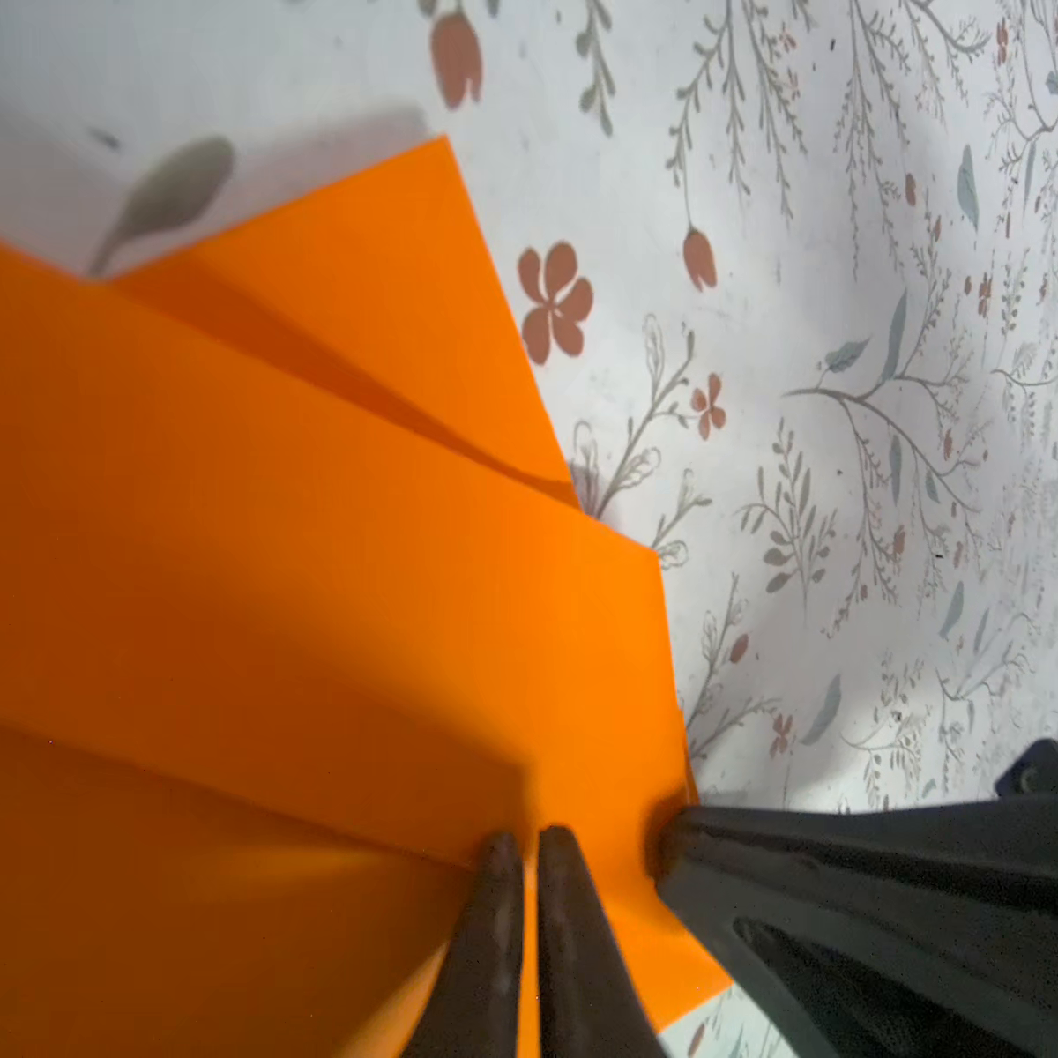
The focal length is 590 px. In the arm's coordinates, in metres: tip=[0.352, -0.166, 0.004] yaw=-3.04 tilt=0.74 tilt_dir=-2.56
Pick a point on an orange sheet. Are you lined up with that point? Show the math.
Orange sheet: at (441, 696)
Where the gripper would land if lowered straight down: (507, 844)
Gap right in the image ≈ -0.015 m
Gap up in the image ≈ 0.031 m
Image right, in the arm's axes = (cos(yaw), sin(yaw)) = (cos(-3.04), sin(-3.04)) = (-0.995, -0.101)
Image up, in the arm's axes = (-sin(yaw), cos(yaw)) = (0.101, -0.995)
Move = gap right × image right + gap up × image up = -0.015 × (-0.995, -0.101) + 0.031 × (0.101, -0.995) = (0.018, -0.029) m
Goal = tip + move = (0.352, -0.166) + (0.018, -0.029) = (0.370, -0.195) m
Distance to move = √(0.018² + (-0.029)²) = 0.034 m
Lined up (within 0.02 m)? 0.034 ≥ 0.02, so no
